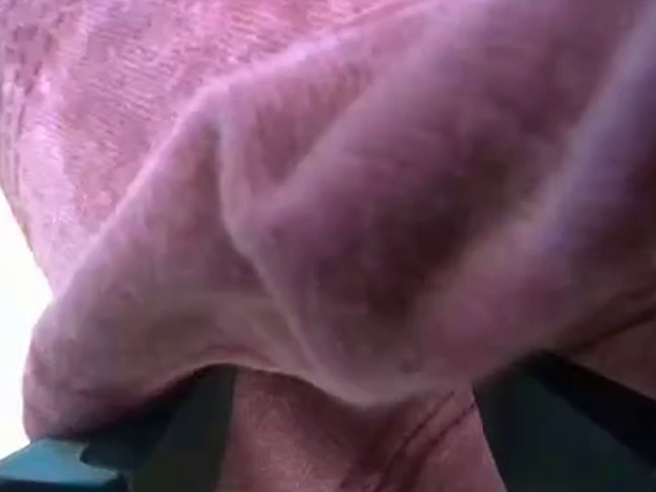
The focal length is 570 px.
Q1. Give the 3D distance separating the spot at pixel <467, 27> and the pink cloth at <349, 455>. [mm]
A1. 75 millimeters

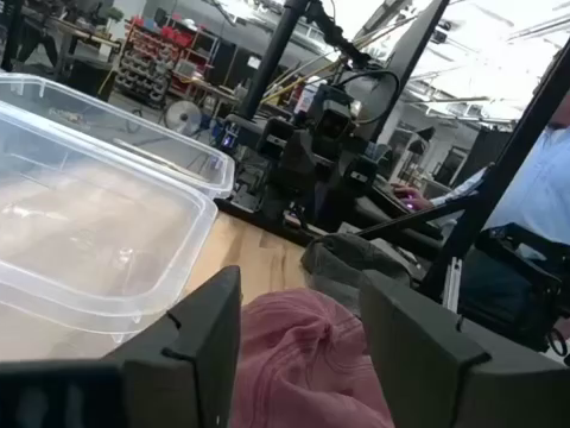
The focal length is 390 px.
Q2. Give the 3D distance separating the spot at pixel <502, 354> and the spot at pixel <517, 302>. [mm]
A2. 793 millimeters

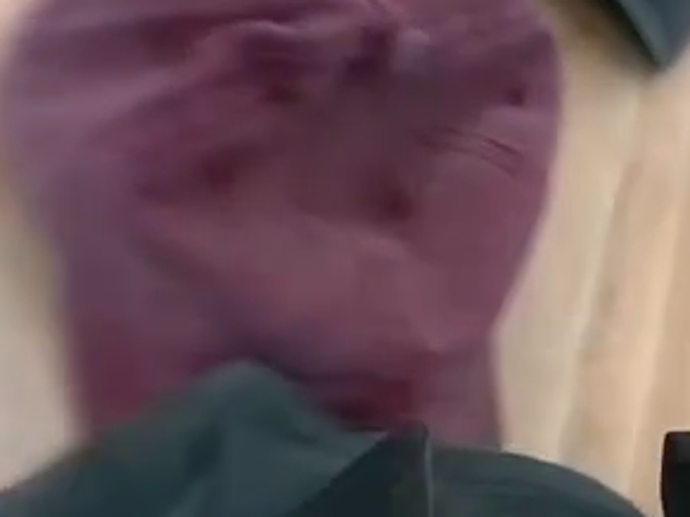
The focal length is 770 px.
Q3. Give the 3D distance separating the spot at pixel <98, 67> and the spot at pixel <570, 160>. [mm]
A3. 259 millimeters

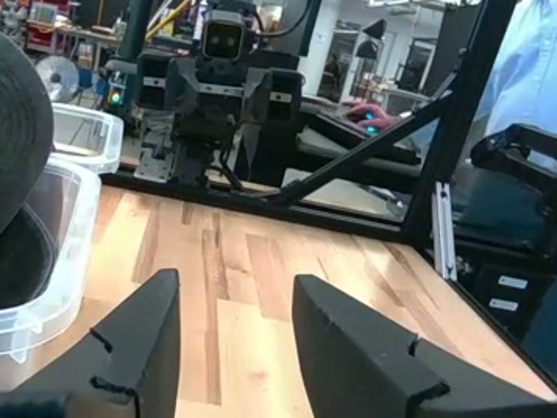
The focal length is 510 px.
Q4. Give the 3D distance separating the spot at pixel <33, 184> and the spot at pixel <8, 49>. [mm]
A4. 75 millimeters

